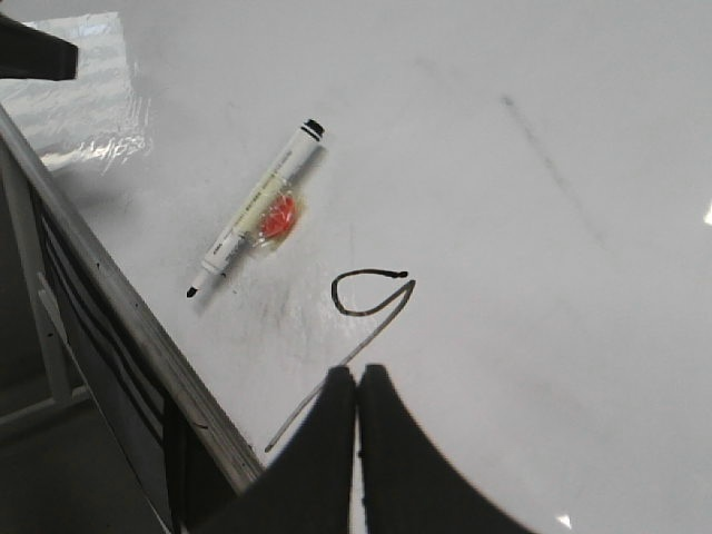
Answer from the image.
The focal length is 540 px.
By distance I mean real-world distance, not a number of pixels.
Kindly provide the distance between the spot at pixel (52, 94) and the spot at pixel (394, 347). 491 millimeters
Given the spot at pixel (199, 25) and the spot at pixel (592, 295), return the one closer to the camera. the spot at pixel (592, 295)
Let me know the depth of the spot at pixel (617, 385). 241 millimeters
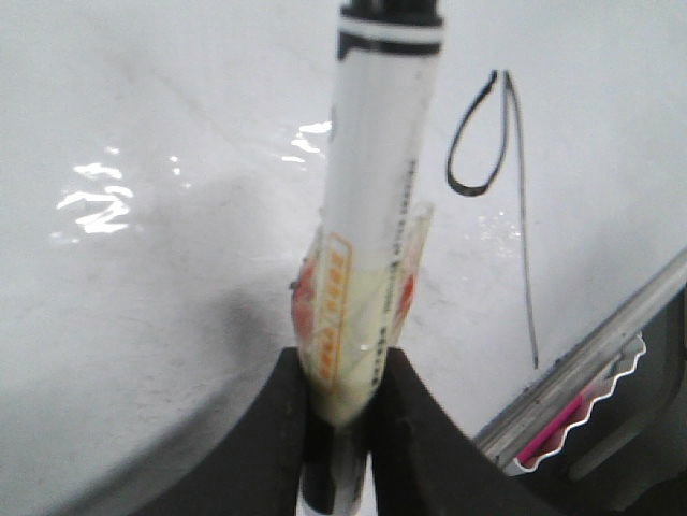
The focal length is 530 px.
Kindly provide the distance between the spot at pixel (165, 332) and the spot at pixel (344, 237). 66 millimeters
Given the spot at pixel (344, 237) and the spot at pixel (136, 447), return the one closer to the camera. the spot at pixel (344, 237)
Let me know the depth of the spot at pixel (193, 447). 135 millimeters
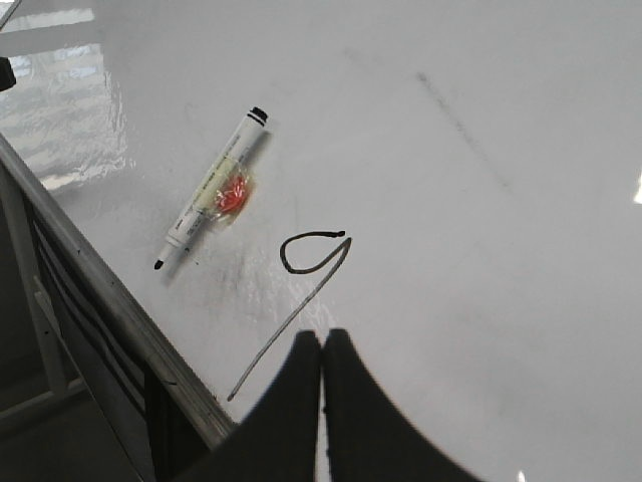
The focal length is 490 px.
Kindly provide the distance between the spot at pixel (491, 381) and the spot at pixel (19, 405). 1339 millimeters
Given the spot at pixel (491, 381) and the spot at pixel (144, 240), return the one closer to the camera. the spot at pixel (491, 381)
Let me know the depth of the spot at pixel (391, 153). 323 millimeters
